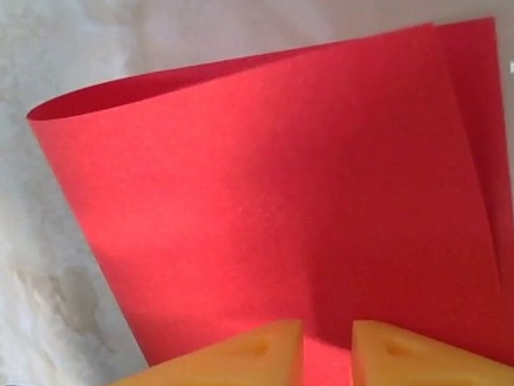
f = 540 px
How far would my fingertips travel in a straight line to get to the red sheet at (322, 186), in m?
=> The fingertips are 0.029m from the red sheet at (322, 186).
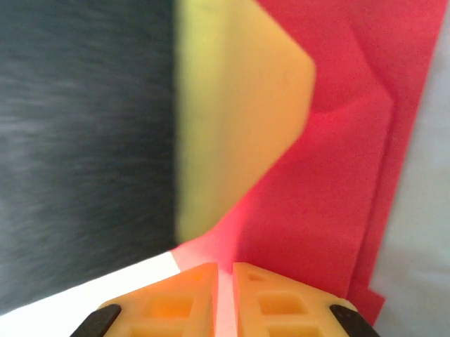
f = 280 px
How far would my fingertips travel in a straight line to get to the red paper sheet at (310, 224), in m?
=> The fingertips are 0.035m from the red paper sheet at (310, 224).
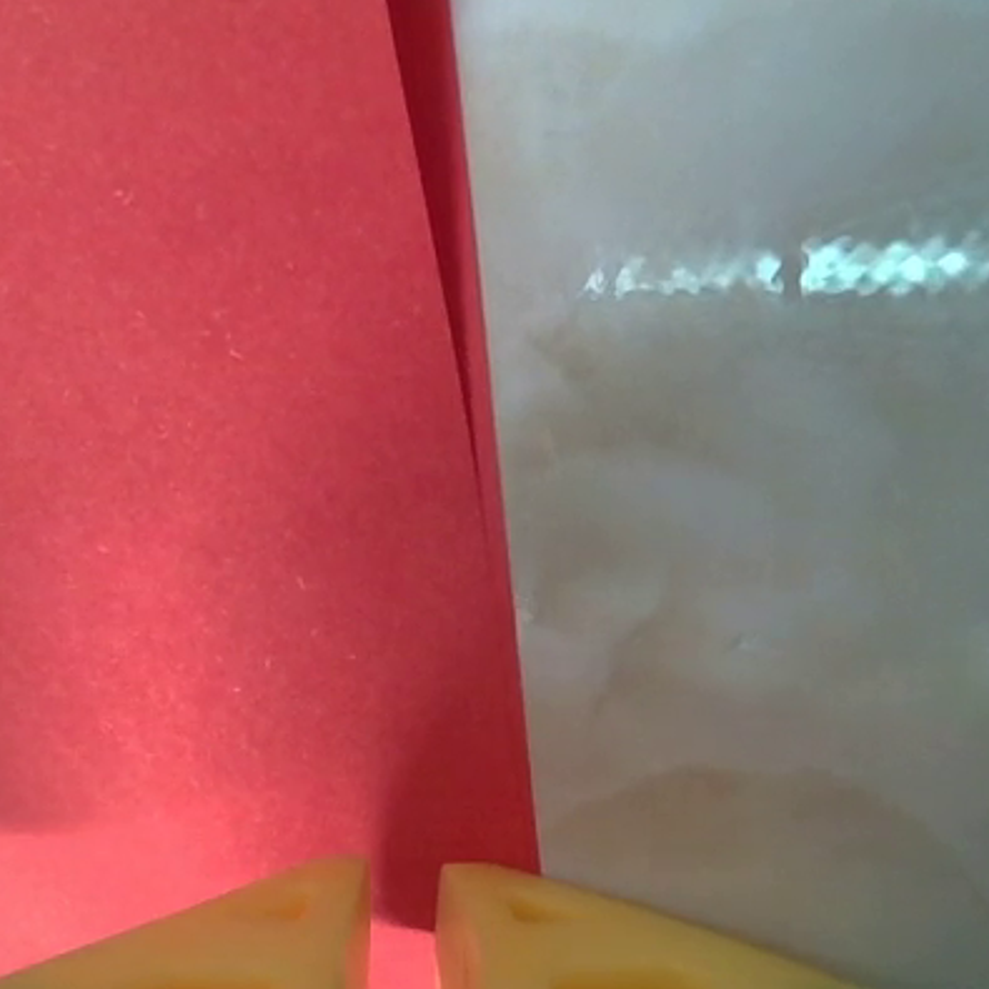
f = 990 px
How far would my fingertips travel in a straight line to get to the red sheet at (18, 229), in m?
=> The fingertips are 0.071m from the red sheet at (18, 229).
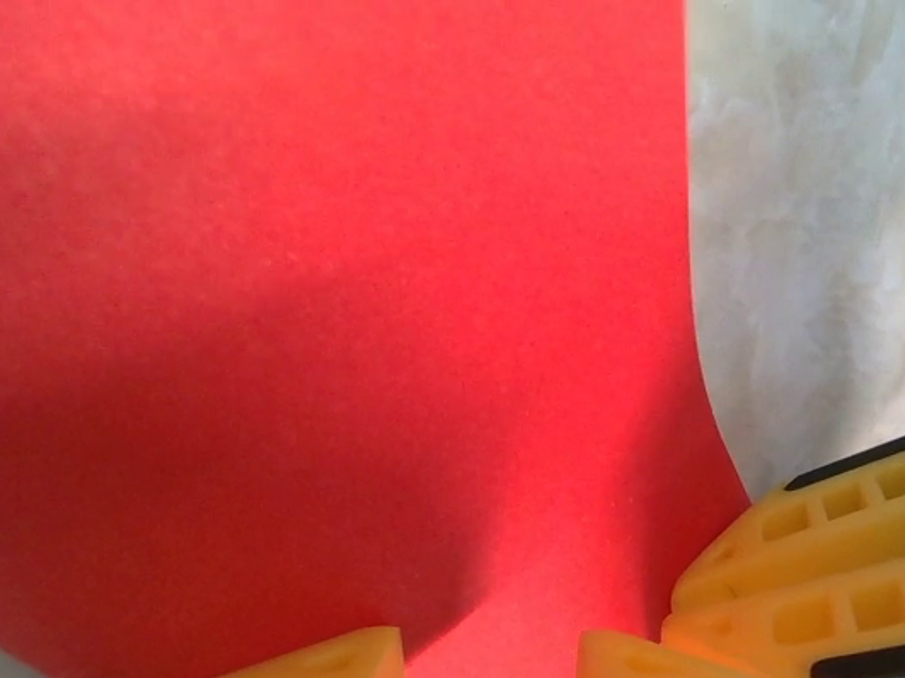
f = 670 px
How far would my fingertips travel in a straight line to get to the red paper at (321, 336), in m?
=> The fingertips are 0.050m from the red paper at (321, 336).
